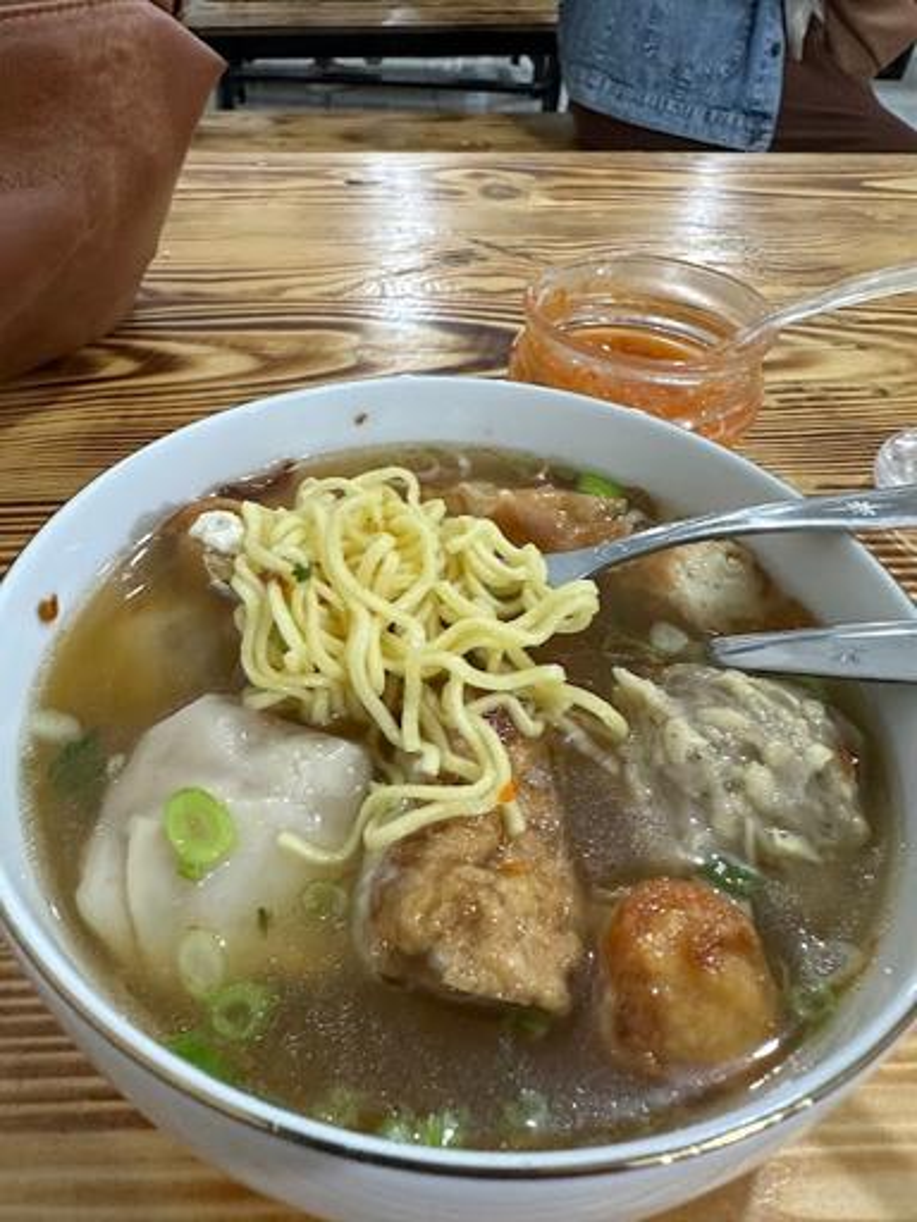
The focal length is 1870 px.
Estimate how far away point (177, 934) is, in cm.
36.1
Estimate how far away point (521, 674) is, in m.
0.399
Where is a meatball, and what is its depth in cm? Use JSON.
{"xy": [686, 979], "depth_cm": 34.6}
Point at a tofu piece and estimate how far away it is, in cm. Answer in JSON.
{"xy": [481, 903], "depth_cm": 36.2}
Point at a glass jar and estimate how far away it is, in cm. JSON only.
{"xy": [645, 340], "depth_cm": 55.6}
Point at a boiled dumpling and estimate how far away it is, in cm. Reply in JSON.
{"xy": [251, 872], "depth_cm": 37.1}
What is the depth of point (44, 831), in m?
0.373
